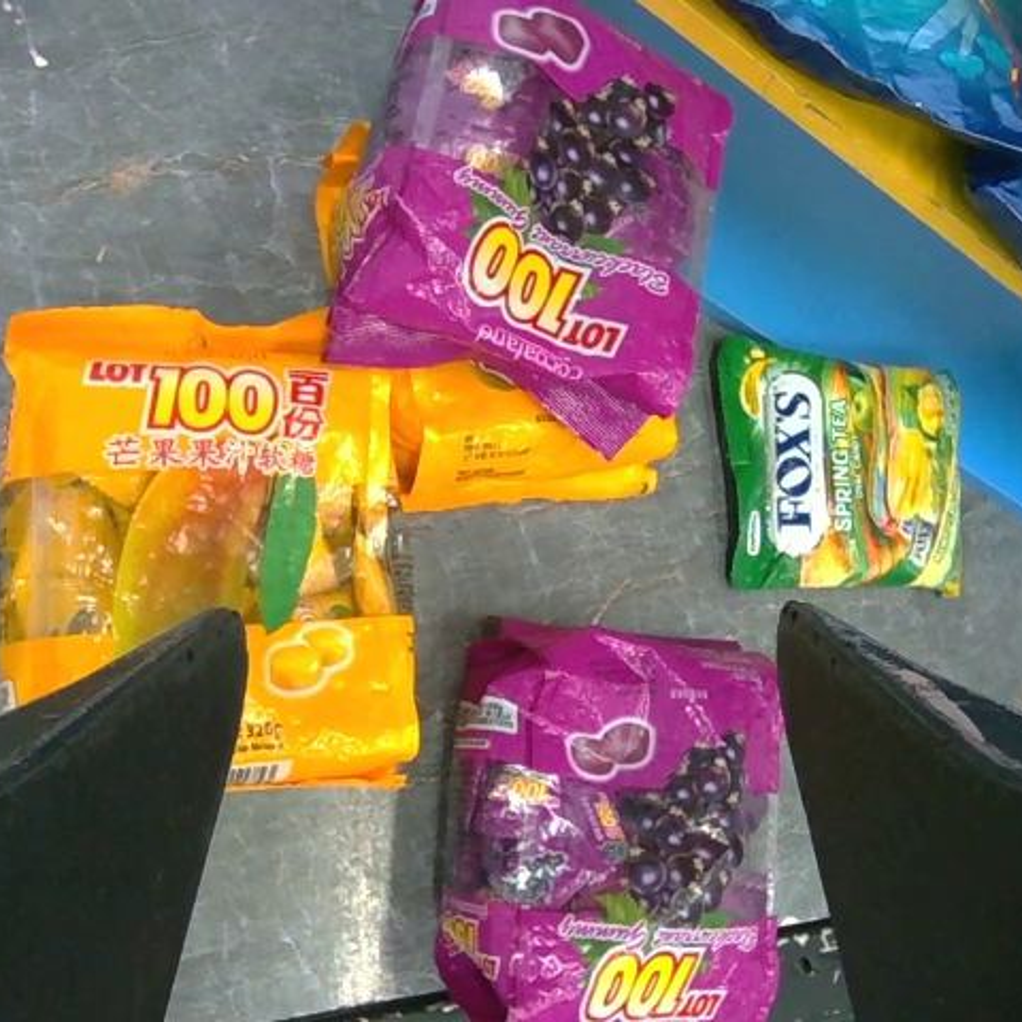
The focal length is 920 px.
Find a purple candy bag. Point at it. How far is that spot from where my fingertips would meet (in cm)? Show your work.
Where the fingertips would meet: at (506, 629), depth ≈ 14.9 cm
Purple candy bag: at (607, 893), depth ≈ 33.8 cm
Forward = object depth − fingertip depth = 33.8 − 14.9 = 18.9 cm
Right of the fingertips ≈ 3.5 cm
Down from the fingertips ≈ 12.1 cm
Straight-line distance = √(forward² + right² + down²) = √(18.9² + 3.5² + 12.1²) = 22.7 cm
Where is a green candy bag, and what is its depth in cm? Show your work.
Position in the image: (839, 426)
Opposite edges: (837, 360), (837, 586)
Apparent size = 586 − 360 = 226 px
Real size ≈ 12.3 cm
Depth = focal length × real size / apparent size = 920 × 12.3 / 226 = 50.1 cm
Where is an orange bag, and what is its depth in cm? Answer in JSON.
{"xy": [194, 488], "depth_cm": 29.5}
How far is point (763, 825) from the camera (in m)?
0.375
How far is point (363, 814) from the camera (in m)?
0.369
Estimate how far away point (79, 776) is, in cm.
9.3
